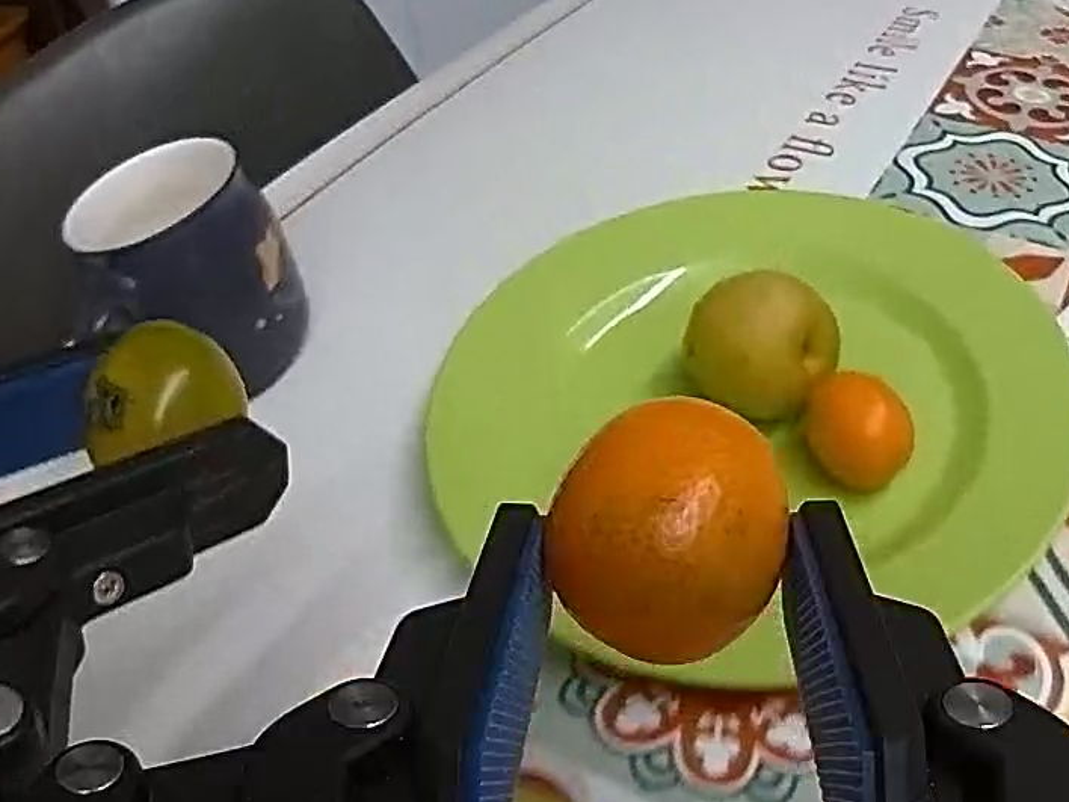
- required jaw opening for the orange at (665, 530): 3.0 centimeters
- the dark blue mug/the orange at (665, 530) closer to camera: The orange
